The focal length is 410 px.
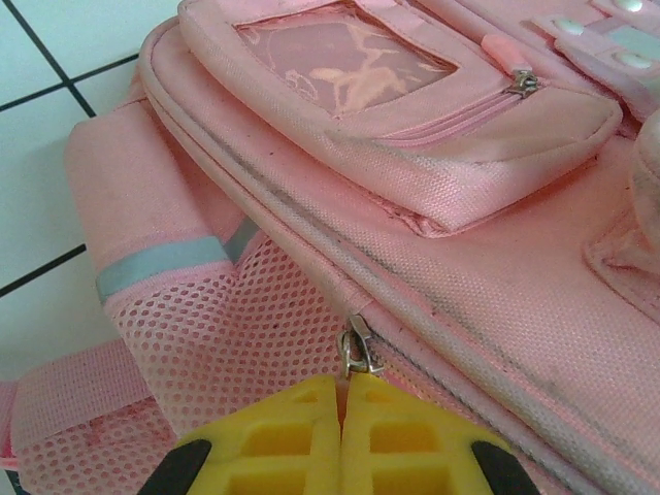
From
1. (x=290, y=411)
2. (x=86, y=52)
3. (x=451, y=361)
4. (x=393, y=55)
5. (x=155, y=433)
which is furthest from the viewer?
(x=86, y=52)

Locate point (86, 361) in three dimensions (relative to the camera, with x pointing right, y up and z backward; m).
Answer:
(-0.095, -0.044, -0.158)

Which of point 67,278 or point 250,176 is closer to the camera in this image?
point 250,176

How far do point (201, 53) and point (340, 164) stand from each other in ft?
0.252

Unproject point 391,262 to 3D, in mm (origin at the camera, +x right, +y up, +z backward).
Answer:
(17, -3, -112)

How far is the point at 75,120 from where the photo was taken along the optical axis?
8.66 inches

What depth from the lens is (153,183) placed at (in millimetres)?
154

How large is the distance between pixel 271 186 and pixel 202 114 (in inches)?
1.71

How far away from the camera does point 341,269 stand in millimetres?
115

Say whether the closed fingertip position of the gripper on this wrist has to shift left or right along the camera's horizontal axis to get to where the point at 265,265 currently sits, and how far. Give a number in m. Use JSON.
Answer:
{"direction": "left", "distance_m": 0.024}

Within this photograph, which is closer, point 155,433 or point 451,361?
point 451,361

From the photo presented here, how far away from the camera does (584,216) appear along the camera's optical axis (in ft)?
0.463

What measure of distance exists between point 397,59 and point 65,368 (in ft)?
0.613

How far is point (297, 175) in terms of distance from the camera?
13.0cm

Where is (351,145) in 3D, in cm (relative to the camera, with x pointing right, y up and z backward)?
(0.7, 3.1, -12.4)

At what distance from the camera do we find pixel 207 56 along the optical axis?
152 millimetres

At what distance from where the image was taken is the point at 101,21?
0.254 metres

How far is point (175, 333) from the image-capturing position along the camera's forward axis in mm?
126

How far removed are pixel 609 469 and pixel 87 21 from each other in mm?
329

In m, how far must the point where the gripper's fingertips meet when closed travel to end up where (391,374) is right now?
0.018

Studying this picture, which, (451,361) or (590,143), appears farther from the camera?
(590,143)

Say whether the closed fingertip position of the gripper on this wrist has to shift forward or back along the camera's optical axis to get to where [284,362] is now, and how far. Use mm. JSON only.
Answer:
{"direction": "forward", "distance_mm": 38}

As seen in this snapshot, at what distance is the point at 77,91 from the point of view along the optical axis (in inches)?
8.99

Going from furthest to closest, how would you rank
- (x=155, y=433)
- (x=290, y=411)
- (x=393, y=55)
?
(x=393, y=55), (x=155, y=433), (x=290, y=411)

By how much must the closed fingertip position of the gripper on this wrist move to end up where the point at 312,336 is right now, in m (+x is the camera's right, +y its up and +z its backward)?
(-0.006, 0.006, -0.039)

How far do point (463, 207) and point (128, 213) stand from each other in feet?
0.373

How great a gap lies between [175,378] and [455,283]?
85 mm
